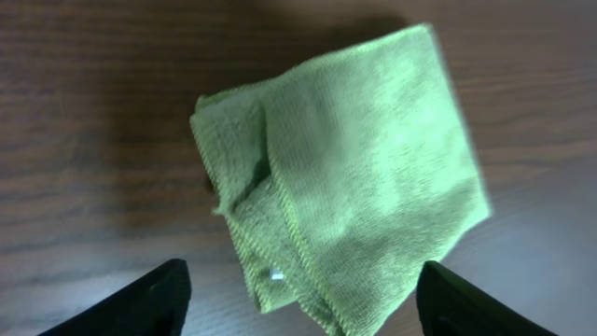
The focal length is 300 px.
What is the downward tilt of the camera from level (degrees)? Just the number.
67

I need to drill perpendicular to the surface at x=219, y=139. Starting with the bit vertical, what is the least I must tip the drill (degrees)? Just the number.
15

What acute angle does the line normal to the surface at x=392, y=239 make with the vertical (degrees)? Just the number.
24

